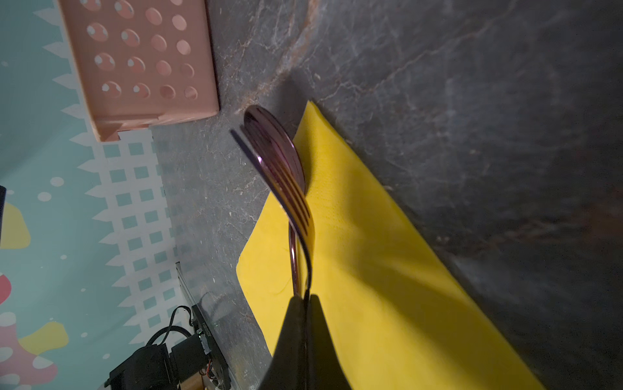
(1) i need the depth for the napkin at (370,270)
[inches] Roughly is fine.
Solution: The depth is 4 in.
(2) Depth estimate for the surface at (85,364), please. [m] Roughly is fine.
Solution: Around 0.57 m.
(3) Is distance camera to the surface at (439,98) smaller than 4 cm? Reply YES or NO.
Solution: NO
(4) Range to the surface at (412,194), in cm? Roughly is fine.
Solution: Somewhere near 8 cm.
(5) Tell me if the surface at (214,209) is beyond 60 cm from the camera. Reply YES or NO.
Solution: NO
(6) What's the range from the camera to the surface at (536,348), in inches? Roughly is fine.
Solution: The camera is 2 in from the surface at (536,348).
